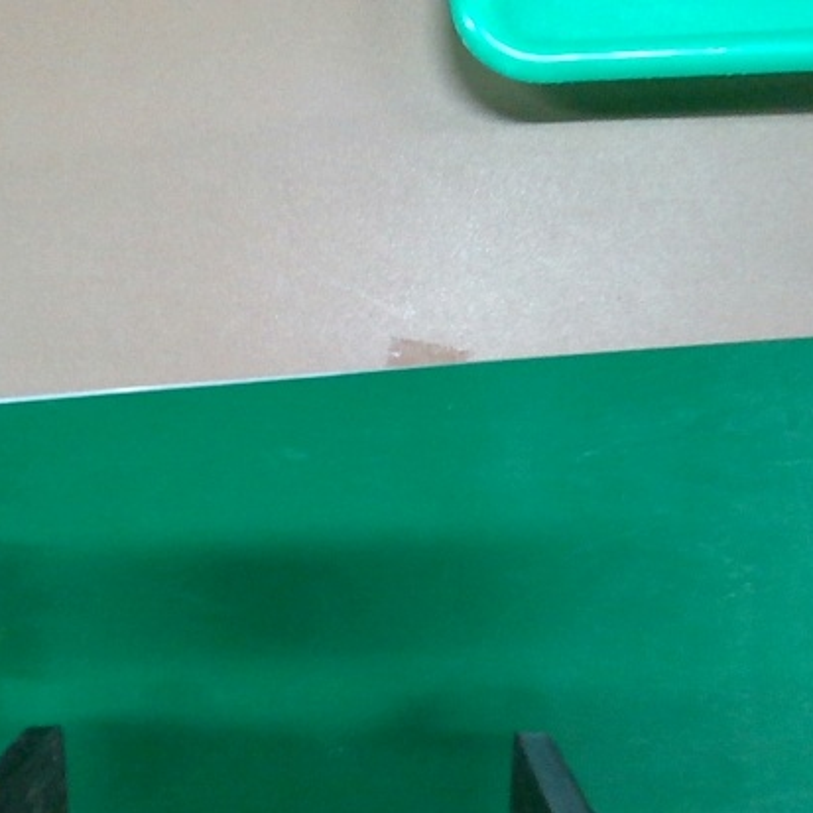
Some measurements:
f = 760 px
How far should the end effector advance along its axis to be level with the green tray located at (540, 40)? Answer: Around 10 cm
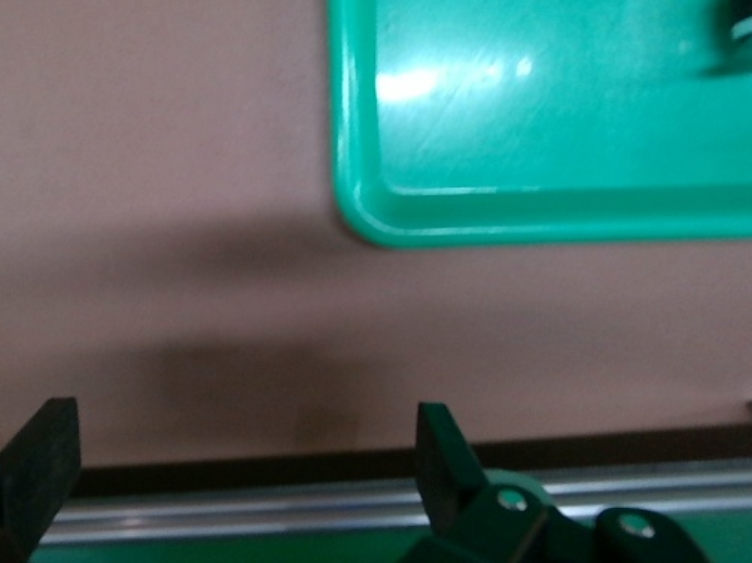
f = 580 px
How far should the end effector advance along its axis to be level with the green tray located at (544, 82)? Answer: Around 10 cm
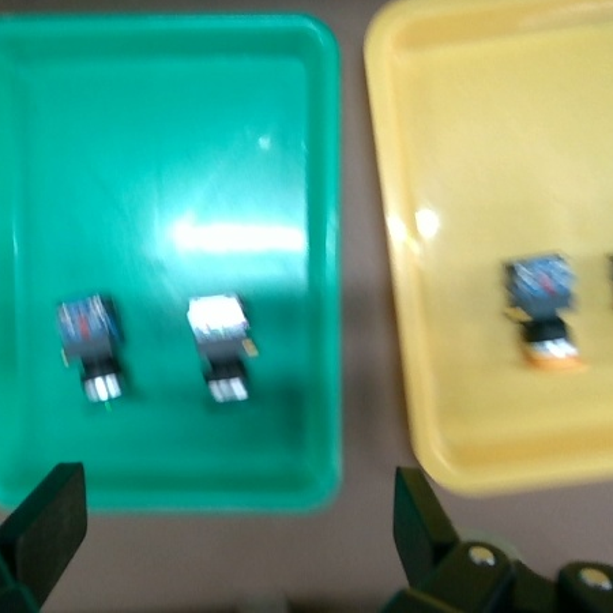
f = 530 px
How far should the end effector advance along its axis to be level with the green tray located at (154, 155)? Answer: Around 23 cm
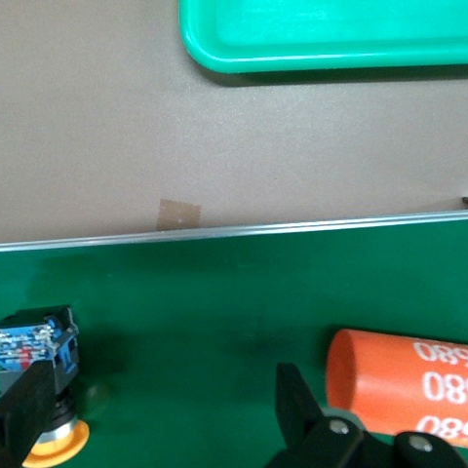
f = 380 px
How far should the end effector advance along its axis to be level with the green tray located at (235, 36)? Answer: Around 10 cm
